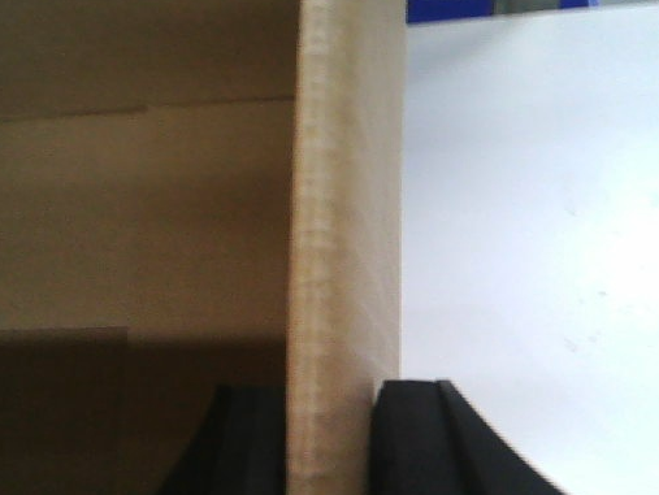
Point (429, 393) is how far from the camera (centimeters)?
10.7 cm.

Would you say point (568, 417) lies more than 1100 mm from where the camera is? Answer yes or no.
No.

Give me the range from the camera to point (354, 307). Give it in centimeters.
9.9 cm.

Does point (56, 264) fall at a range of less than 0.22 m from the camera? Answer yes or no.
No.

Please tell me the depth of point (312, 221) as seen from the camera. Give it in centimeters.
8.7 cm.

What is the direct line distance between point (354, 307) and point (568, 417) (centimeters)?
40.4 cm.

